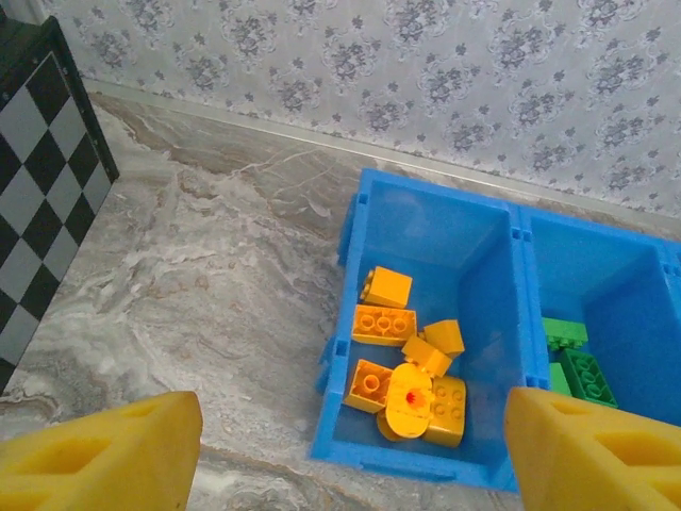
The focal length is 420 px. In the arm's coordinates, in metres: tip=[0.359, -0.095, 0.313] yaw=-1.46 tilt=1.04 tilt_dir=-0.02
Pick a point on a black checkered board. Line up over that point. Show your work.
Black checkered board: at (55, 183)
Spot straight below the gripper: (274, 495)
Offset right in the picture ≈ -0.213 m
Offset up in the picture ≈ 0.222 m
Picture right, in the arm's axes = (cos(yaw), sin(yaw)) = (cos(-1.46), sin(-1.46)) = (0.111, -0.994)
Picture up, in the arm's axes = (-sin(yaw), cos(yaw)) = (0.994, 0.111)
Move = offset right * picture right + offset up * picture up = -0.213 * (0.111, -0.994) + 0.222 * (0.994, 0.111) = (0.197, 0.236) m
Target = tip + move = (0.359, -0.095) + (0.197, 0.236) = (0.556, 0.141) m
Distance to move = sqrt(0.197^2 + 0.236^2) = 0.307 m
Lined up before moving (within 0.02 m)? 0.307 >= 0.02, so no
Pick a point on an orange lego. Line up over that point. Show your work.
Orange lego: at (379, 325)
Spot straight below the gripper: (274, 495)
Offset right in the picture ≈ 0.084 m
Offset up in the picture ≈ 0.143 m
Picture right, in the arm's axes = (cos(yaw), sin(yaw)) = (cos(-1.46), sin(-1.46)) = (0.111, -0.994)
Picture up, in the arm's axes = (-sin(yaw), cos(yaw)) = (0.994, 0.111)
Move = offset right * picture right + offset up * picture up = 0.084 * (0.111, -0.994) + 0.143 * (0.994, 0.111) = (0.151, -0.068) m
Target = tip + move = (0.359, -0.095) + (0.151, -0.068) = (0.510, -0.163) m
Distance to move = sqrt(0.151^2 + (-0.068)^2) = 0.166 m
Lined up before moving (within 0.02 m)? 0.166 >= 0.02, so no
